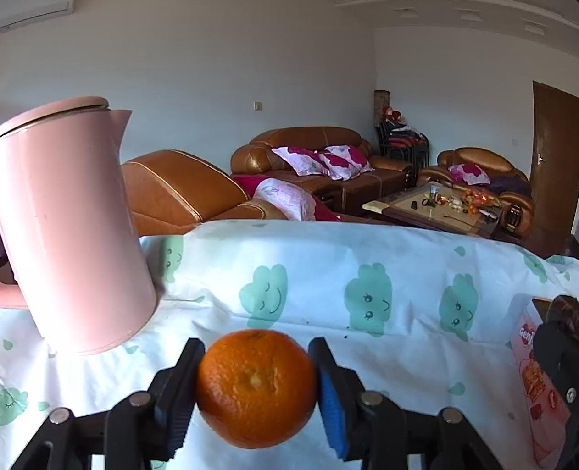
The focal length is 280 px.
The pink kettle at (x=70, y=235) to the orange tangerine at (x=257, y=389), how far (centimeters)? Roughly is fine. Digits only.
18
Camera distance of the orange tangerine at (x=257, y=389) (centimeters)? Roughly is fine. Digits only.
8
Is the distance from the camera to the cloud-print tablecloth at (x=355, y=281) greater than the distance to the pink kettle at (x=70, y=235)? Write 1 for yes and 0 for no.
1
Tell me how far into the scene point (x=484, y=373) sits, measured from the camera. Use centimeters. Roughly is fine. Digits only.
17
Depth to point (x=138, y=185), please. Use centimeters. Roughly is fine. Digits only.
116
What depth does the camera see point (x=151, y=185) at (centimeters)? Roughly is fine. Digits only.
109
